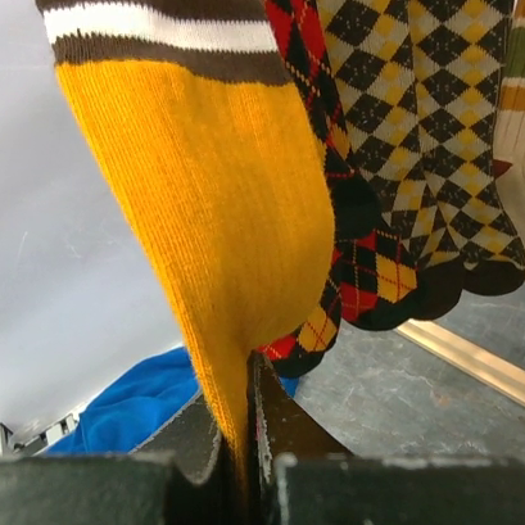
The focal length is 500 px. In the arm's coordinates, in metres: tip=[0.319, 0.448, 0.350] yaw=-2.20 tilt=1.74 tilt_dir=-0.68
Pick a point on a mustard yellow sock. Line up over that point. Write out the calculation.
Mustard yellow sock: at (186, 105)
Going straight down, the gripper lands: below the picture
Offset right in the picture ≈ 0.013 m
Offset up in the picture ≈ -0.004 m
Picture right, in the arm's axes = (cos(yaw), sin(yaw)) = (cos(-2.20), sin(-2.20)) = (-0.589, -0.808)
Picture up, in the arm's axes = (-sin(yaw), cos(yaw)) = (0.808, -0.589)
Move = offset right · picture right + offset up · picture up = 0.013 · (-0.589, -0.808) + (-0.004) · (0.808, -0.589) = (-0.011, -0.008) m
New position = tip + move = (0.319, 0.448) + (-0.011, -0.008) = (0.308, 0.440) m
Distance to move = √((-0.011)² + (-0.008)²) = 0.014 m
Lined up to begin with (within 0.02 m)? 0.014 < 0.02, so yes
